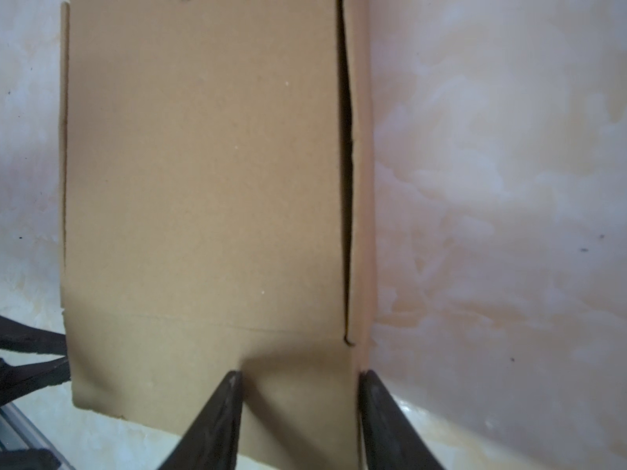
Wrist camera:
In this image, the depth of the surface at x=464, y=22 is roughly 117 mm.
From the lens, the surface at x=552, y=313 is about 105 mm away.
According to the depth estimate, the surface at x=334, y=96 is 81 mm from the camera.
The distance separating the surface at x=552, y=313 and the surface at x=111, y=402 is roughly 190 mm.
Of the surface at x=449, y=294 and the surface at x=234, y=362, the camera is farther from the surface at x=449, y=294.
